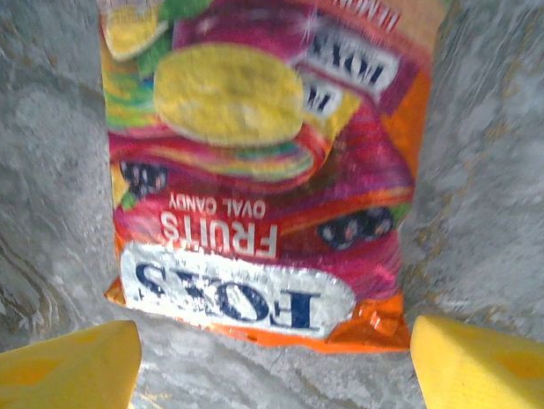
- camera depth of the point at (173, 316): 5.7 in
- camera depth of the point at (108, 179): 6.6 in
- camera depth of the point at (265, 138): 4.3 in
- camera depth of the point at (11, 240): 7.5 in
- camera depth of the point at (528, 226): 4.9 in
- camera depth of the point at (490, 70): 4.7 in
